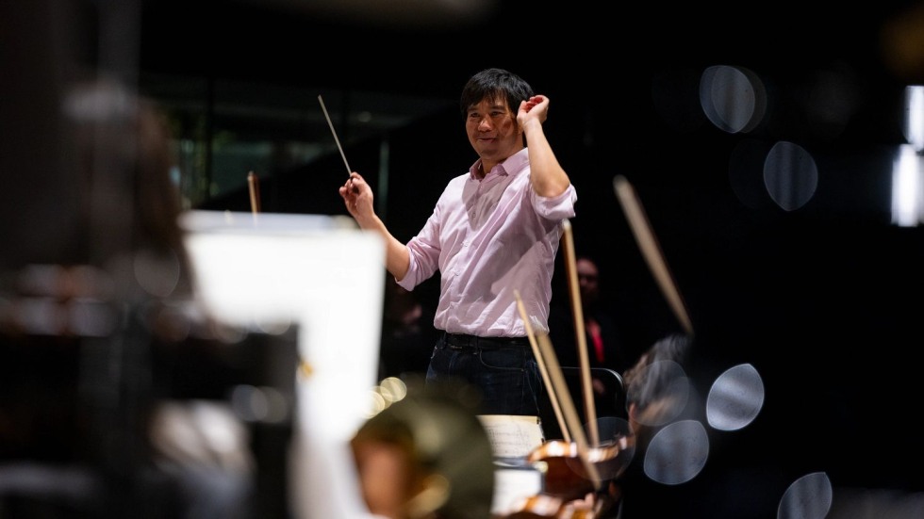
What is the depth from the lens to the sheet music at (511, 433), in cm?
893.7
